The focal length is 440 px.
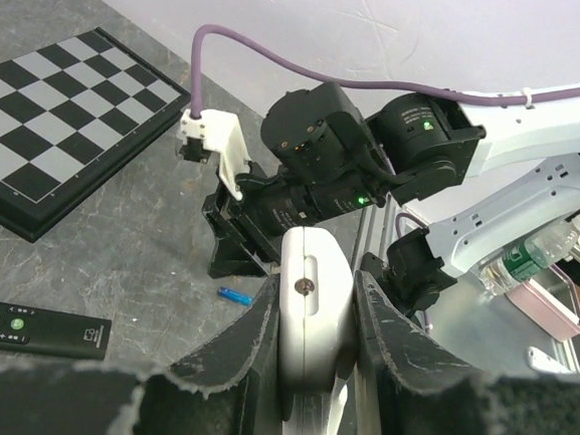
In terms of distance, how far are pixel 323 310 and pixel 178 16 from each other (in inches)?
30.54

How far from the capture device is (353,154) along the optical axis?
0.337 m

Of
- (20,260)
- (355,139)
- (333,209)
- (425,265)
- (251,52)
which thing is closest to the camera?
(355,139)

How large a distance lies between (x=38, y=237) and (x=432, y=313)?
573mm

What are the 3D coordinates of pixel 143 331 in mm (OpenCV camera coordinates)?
(-143, 112, 437)

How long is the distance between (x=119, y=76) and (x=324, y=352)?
1.900ft

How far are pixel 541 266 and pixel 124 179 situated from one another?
0.731 m

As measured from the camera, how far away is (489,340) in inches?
29.73

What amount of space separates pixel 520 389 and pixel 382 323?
63 millimetres

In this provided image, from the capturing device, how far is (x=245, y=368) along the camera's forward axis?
0.073m

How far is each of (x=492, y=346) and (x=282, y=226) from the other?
0.558 metres

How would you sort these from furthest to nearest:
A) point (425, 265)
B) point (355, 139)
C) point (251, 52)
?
point (251, 52)
point (425, 265)
point (355, 139)

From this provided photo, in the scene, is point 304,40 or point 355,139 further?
point 304,40

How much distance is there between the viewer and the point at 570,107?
350 mm

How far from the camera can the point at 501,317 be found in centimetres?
82.5

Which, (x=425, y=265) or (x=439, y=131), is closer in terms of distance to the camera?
(x=439, y=131)

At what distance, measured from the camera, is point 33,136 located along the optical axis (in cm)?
46.4

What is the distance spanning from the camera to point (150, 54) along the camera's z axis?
72.8cm

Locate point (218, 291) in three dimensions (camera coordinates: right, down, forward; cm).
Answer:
(-8.1, 8.6, 51.1)

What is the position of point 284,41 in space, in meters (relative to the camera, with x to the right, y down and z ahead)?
(-0.007, -0.298, 0.743)

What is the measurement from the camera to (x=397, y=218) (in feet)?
2.685

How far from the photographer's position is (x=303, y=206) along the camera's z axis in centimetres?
38.1

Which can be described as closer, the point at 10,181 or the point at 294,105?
the point at 294,105
